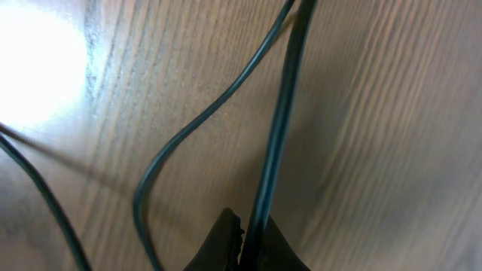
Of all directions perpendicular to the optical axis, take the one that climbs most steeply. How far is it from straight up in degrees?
69 degrees

